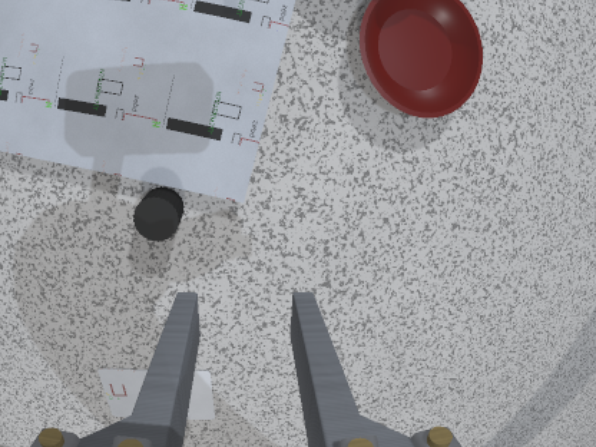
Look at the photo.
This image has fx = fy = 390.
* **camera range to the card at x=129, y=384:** 0.252 m
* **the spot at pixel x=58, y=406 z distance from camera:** 0.252 m
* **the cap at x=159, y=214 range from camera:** 0.192 m
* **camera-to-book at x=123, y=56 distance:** 0.174 m
